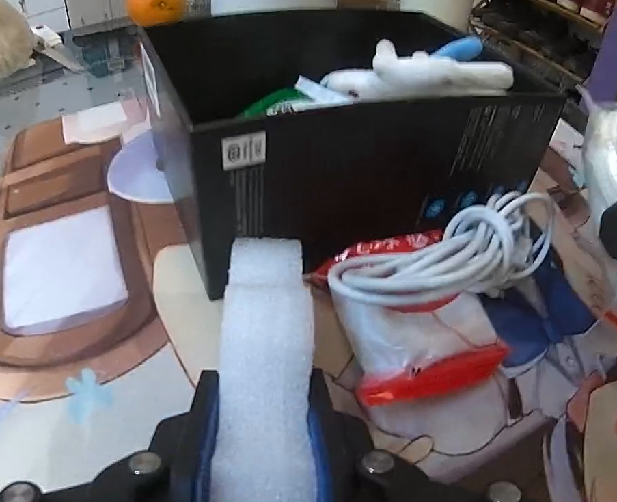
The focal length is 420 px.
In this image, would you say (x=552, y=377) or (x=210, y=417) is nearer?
(x=210, y=417)

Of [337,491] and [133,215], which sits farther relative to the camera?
[133,215]

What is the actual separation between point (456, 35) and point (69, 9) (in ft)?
5.476

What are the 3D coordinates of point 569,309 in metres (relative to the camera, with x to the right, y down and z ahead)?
(0.128, 0.026, 0.174)

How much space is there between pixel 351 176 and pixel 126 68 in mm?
282

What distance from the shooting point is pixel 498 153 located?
0.568 ft

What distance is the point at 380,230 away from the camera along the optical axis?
176 millimetres

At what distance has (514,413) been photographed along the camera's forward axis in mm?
136

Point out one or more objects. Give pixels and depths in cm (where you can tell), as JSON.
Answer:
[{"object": "orange", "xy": [156, 1], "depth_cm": 35.7}, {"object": "bundled white cable", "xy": [457, 258]}, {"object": "white foam strip", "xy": [262, 367], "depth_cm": 10.3}, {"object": "black box", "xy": [375, 176], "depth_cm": 14.9}]

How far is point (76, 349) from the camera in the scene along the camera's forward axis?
0.446 ft

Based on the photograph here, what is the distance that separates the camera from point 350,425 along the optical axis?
0.094 m

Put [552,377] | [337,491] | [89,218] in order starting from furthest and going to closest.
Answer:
[89,218]
[552,377]
[337,491]

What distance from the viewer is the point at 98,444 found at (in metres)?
0.113

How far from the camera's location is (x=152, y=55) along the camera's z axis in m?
0.146

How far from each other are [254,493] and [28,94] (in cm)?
36.8

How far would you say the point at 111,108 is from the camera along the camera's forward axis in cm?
26.3

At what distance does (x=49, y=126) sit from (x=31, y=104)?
0.215 feet

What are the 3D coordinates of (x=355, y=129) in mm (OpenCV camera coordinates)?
(16, -39, 130)
